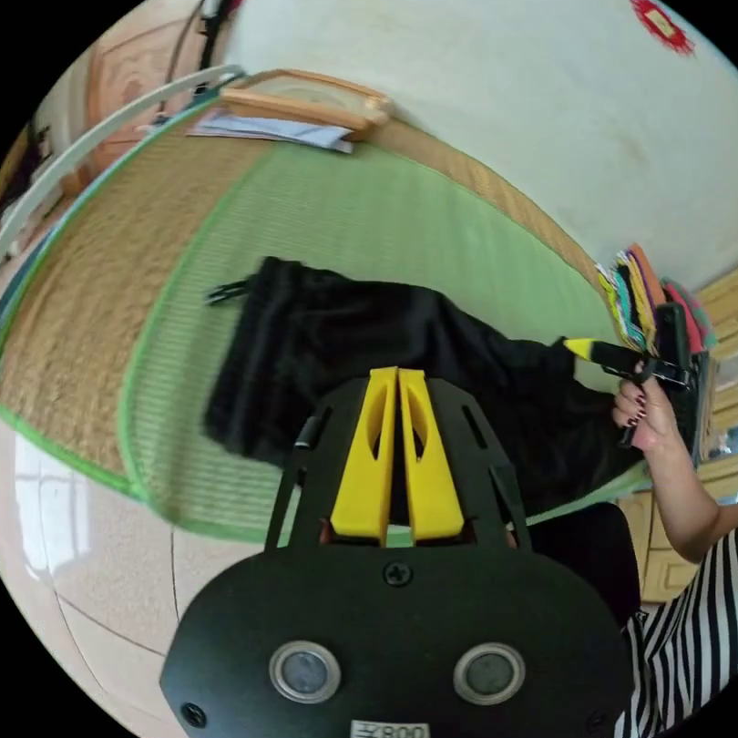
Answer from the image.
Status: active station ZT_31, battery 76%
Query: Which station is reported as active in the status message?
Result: ZT_31
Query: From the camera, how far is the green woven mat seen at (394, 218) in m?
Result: 0.290 m
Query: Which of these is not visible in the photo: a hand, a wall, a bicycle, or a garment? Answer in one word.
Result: Bicycle
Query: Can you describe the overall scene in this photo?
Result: A fisheye view looks past a black gripper with yellow fingers at a dark garment spread on a woven mat. On the right, a person in a striped top holds a similar yellow-tipped tool near the fabric. A pale wall, a wooden-framed object and a stack of colorful items are in the background.
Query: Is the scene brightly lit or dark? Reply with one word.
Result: Bright
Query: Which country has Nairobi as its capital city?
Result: Kenya
